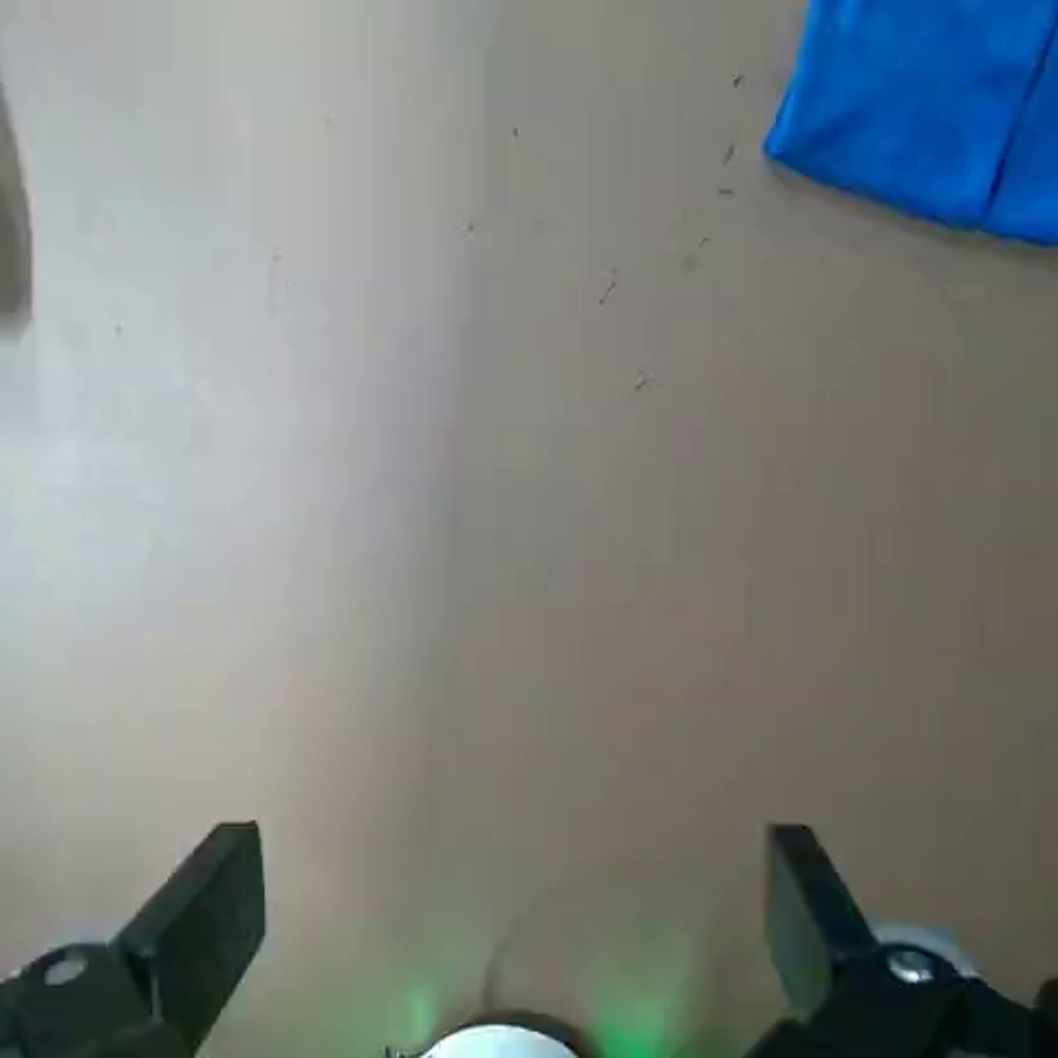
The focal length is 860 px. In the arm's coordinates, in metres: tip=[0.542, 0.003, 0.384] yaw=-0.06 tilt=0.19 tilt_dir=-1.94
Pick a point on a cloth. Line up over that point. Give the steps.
Cloth: at (957, 111)
Going straight down, the gripper lands at: (590, 440)
Gap right in the image ~ 0.192 m
Gap up in the image ~ 0.176 m
Image right, in the arm's axes = (cos(yaw), sin(yaw)) = (cos(-0.06), sin(-0.06)) = (0.998, -0.060)
Image up, in the arm's axes = (-sin(yaw), cos(yaw)) = (0.060, 0.998)
Move = gap right * image right + gap up * image up = 0.192 * (0.998, -0.060) + 0.176 * (0.060, 0.998) = (0.202, 0.164) m
Goal = tip + move = (0.542, 0.003) + (0.202, 0.164) = (0.744, 0.167) m
Length of the move = sqrt(0.202**2 + 0.164**2) = 0.260 m
Lined up already (within 0.02 m)? 0.260 >= 0.02, so no
